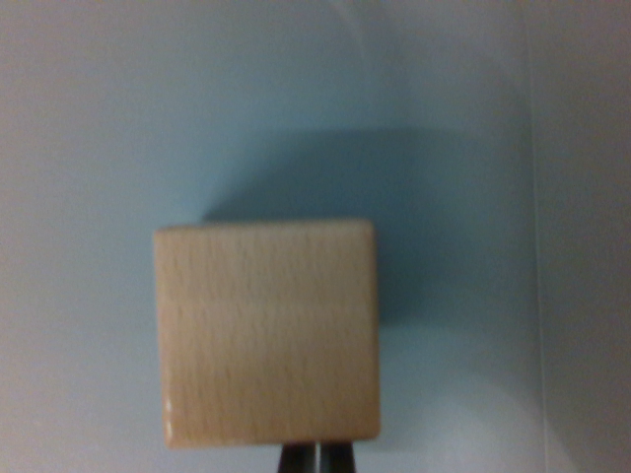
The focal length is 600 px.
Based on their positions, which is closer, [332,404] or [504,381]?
[332,404]

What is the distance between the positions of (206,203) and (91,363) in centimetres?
5.3

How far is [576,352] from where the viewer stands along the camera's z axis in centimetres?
16.2

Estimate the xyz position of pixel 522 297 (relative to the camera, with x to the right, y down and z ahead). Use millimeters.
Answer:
(54, 14, 161)

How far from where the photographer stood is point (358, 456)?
0.539 ft

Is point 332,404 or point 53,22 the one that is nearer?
point 332,404

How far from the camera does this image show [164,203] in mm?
159

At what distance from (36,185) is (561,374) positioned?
147 millimetres

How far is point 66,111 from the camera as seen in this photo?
0.157m

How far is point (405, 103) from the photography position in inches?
6.19

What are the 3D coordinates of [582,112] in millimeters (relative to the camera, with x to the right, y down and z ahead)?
(68, -34, 158)

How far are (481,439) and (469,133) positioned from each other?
0.270 feet

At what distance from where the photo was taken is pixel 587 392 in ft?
0.535

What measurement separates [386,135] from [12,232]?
0.333ft

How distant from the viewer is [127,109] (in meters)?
0.157

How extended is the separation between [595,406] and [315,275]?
9.5 centimetres

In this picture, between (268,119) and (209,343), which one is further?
(268,119)

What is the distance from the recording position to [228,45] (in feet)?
0.511

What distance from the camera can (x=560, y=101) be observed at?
0.157 meters

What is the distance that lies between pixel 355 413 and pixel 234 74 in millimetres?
91

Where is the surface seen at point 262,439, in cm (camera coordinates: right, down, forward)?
(-1.1, 3.9, 12.0)
